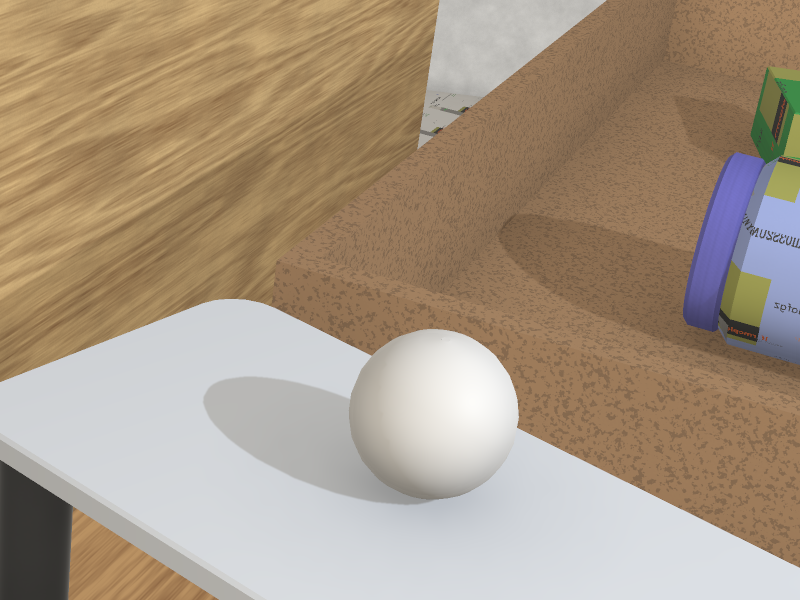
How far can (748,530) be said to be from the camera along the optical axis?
0.475 m

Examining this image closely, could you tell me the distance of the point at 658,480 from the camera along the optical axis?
480 mm

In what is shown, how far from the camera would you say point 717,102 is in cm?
96.6

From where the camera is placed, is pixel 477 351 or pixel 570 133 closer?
pixel 477 351

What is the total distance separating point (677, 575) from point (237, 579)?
108mm

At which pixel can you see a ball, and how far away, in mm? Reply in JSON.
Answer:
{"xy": [433, 414], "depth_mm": 371}

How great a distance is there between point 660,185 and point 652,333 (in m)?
0.181

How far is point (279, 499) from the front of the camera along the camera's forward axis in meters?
0.388

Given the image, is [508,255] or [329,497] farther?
[508,255]

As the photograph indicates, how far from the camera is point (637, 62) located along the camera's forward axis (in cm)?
94.7

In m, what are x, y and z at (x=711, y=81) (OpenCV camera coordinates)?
(0.201, -0.141, 1.005)

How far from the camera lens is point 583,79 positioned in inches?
32.06

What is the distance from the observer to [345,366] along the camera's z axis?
1.489ft

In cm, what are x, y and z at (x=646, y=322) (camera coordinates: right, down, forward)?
(10.6, 1.0, 66.7)

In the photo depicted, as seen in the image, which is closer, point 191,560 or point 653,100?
point 191,560

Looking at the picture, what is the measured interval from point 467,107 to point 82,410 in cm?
337.9

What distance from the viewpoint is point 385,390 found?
0.376 m

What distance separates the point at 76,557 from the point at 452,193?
238 millimetres
